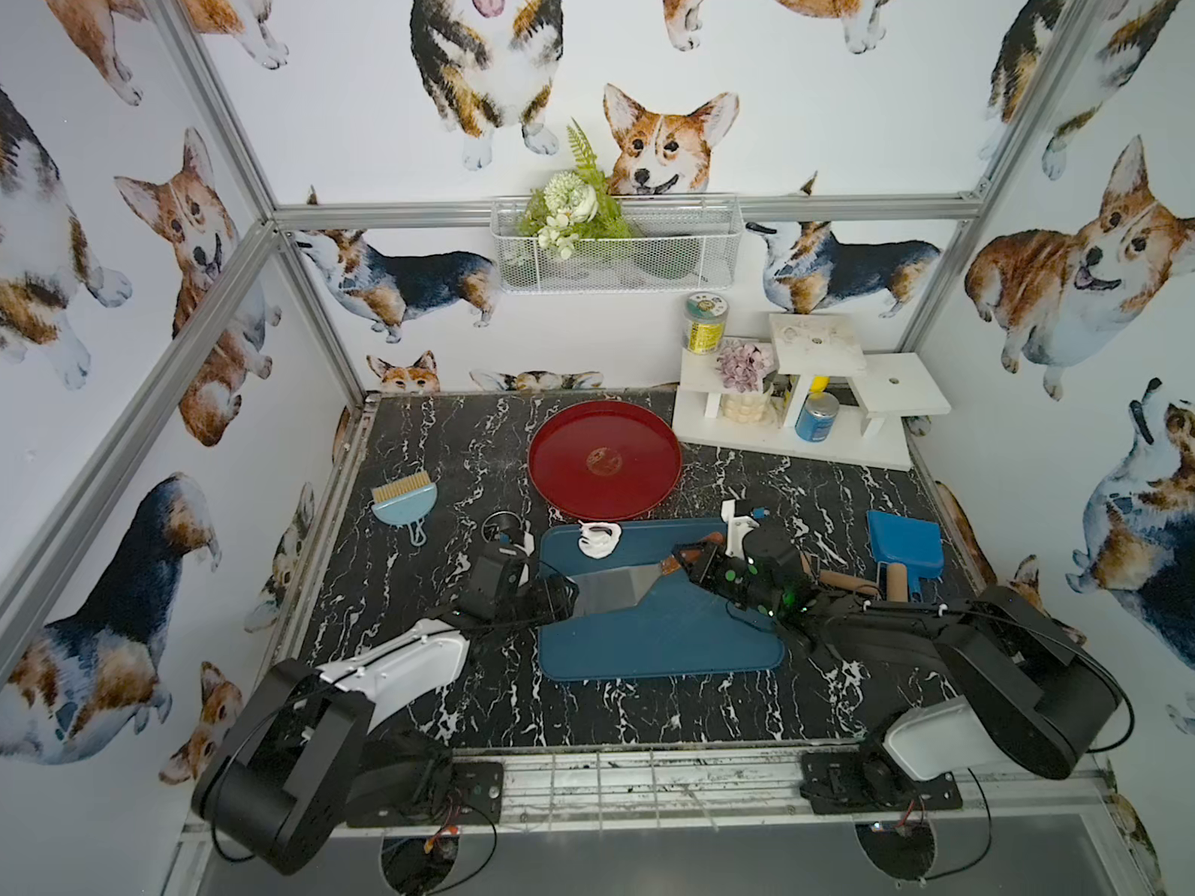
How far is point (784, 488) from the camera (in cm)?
107.6
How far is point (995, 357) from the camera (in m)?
0.954
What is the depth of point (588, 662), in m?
0.858
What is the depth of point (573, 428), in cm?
118.8
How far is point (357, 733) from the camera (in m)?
0.441
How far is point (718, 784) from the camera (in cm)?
76.7
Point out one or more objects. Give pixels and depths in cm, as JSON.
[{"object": "metal scraper wooden handle", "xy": [597, 593], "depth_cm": 88.8}, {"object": "wooden dough roller", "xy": [897, 572], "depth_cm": 93.6}, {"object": "white dough piece", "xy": [597, 539], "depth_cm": 98.8}, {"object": "blue rectangular tray", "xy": [677, 629], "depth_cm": 89.5}, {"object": "white tiered shelf stand", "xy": [813, 390], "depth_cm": 108.5}, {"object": "round red tray", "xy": [604, 459], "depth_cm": 111.9}]
